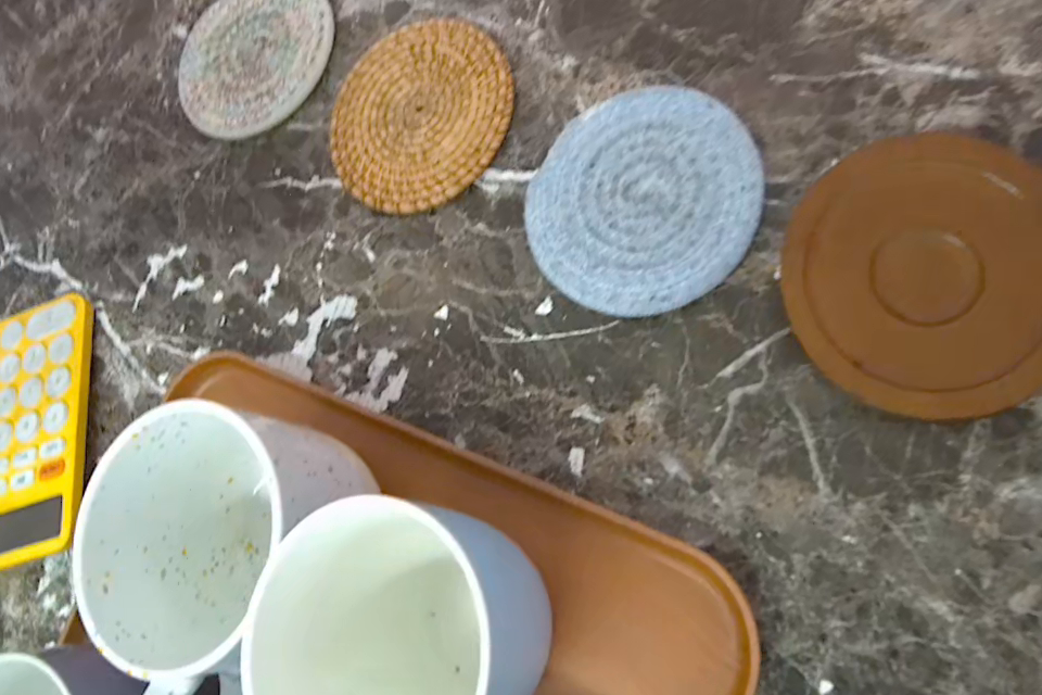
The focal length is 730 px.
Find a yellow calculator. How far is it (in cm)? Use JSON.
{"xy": [27, 382], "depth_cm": 41.5}
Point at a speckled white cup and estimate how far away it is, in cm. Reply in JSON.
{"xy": [208, 477], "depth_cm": 31.7}
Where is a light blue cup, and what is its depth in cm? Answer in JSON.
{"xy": [396, 644], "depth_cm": 29.2}
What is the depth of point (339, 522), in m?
0.235
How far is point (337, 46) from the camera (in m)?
0.426
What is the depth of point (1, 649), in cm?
39.0
